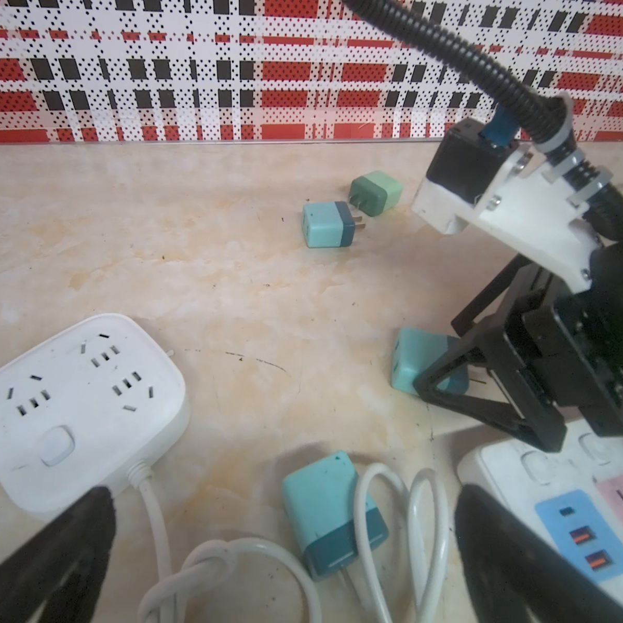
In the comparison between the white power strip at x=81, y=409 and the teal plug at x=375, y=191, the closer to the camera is the white power strip.
